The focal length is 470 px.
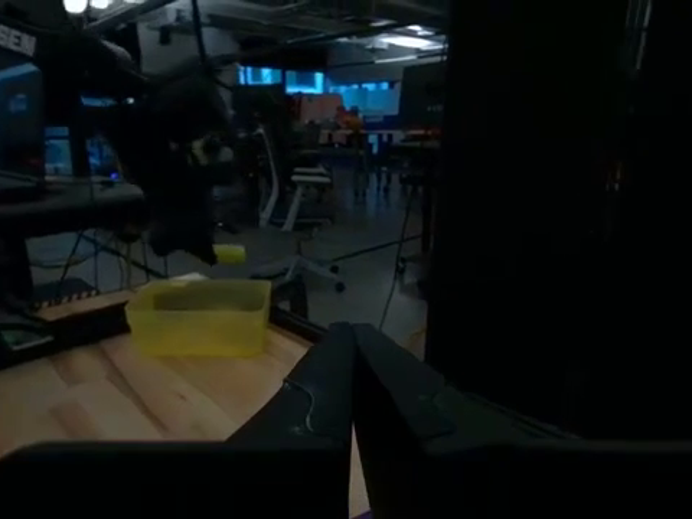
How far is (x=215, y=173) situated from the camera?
0.522 meters

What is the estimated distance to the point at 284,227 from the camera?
3.092m

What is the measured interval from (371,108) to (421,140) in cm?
216.6

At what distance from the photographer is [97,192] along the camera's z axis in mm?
982

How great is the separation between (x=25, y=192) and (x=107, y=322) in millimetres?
415

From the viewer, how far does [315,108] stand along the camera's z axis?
5171 mm

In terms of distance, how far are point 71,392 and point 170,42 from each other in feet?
19.117

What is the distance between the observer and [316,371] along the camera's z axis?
3.05 inches

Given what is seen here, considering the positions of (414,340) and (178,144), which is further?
(414,340)

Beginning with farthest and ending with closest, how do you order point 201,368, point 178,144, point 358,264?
point 358,264 > point 201,368 > point 178,144

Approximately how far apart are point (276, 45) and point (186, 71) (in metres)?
5.607

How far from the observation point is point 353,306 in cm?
294.4

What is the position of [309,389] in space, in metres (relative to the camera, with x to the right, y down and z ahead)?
(-0.006, 0.020, 0.070)

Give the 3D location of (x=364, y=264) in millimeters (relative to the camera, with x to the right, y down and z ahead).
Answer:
(139, 43, 3810)

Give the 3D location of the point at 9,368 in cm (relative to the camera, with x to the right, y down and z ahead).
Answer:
(-42.9, 13.9, 55.7)

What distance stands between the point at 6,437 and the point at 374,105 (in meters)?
5.181

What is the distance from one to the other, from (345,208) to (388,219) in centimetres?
48.9

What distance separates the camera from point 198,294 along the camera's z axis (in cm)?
69.6

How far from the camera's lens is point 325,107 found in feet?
16.989

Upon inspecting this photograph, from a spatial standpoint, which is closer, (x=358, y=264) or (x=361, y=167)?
(x=358, y=264)

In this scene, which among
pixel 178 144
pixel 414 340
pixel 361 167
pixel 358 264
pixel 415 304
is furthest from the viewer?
pixel 361 167

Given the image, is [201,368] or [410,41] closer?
[201,368]

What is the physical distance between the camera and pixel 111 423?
465mm
